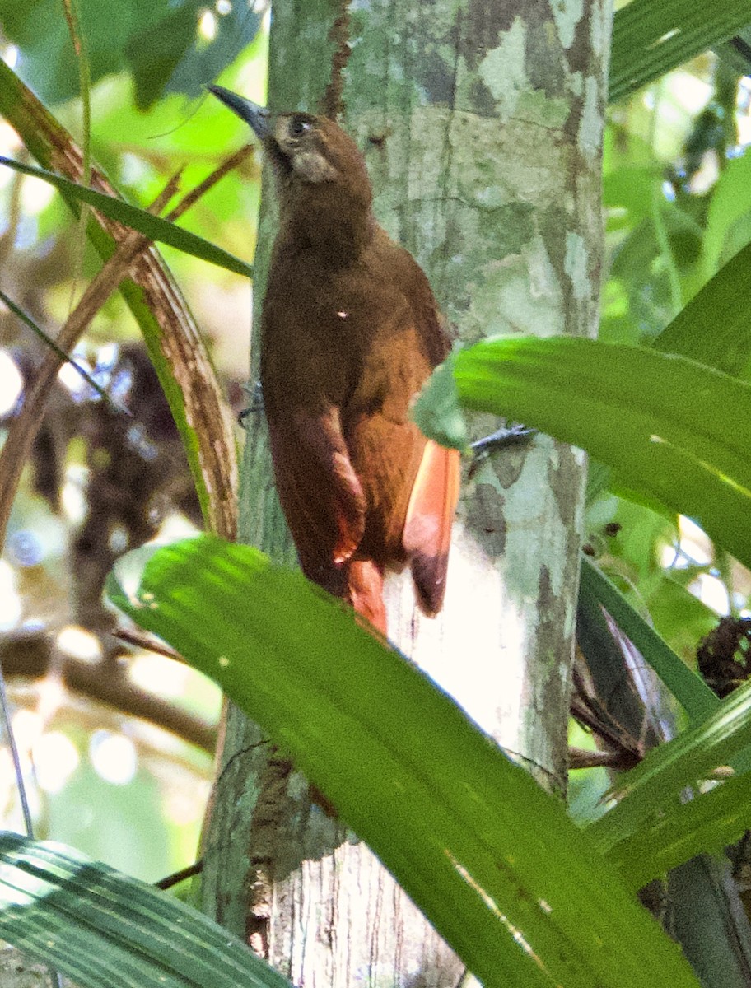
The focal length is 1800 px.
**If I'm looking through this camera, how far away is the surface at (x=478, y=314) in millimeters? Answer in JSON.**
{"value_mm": 668}

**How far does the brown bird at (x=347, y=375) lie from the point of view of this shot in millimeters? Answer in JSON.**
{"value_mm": 653}

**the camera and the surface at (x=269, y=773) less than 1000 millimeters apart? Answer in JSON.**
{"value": true}

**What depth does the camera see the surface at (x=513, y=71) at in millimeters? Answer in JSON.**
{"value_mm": 688}

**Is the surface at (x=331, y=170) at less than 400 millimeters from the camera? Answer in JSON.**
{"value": false}

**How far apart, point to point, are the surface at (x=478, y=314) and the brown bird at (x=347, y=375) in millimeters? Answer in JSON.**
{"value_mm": 56}

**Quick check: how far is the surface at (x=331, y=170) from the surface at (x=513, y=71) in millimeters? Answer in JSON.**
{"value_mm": 81}

